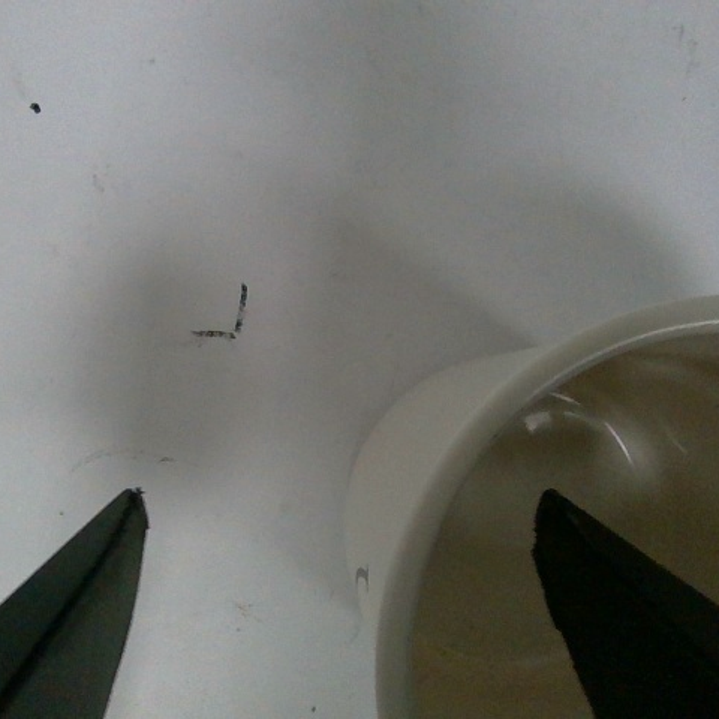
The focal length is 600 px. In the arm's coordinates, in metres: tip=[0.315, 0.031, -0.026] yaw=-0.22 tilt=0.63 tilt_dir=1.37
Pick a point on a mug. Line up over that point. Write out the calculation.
Mug: pixel (439, 496)
Going straight down, the gripper lands at: (307, 471)
Gap right in the image ≈ 0.014 m
Gap up in the image ≈ 0.002 m
Image right, in the arm's axes = (cos(yaw), sin(yaw)) = (cos(-0.22), sin(-0.22)) = (0.976, -0.218)
Image up, in the arm's axes = (-sin(yaw), cos(yaw)) = (0.218, 0.976)
Move = gap right · image right + gap up · image up = 0.014 · (0.976, -0.218) + 0.002 · (0.218, 0.976) = (0.014, -0.001) m
New position = tip + move = (0.315, 0.031) + (0.014, -0.001) = (0.329, 0.030) m
Distance to move = √(0.014² + (-0.001)²) = 0.014 m
Lined up already (within 0.02 m)? 0.014 < 0.02, so yes
